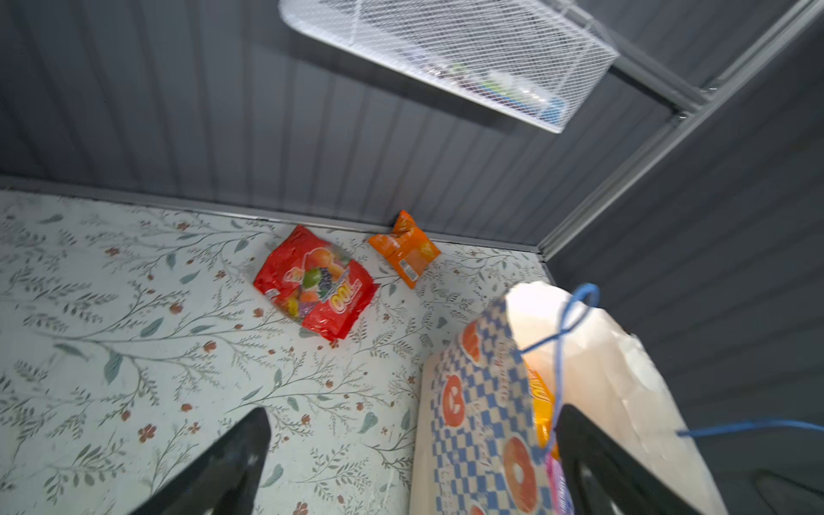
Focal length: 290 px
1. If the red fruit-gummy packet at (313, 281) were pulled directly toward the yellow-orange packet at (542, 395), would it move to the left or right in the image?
right
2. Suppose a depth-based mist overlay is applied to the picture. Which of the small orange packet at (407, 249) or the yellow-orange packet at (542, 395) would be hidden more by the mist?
the small orange packet
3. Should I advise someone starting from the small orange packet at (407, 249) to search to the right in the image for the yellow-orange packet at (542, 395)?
yes
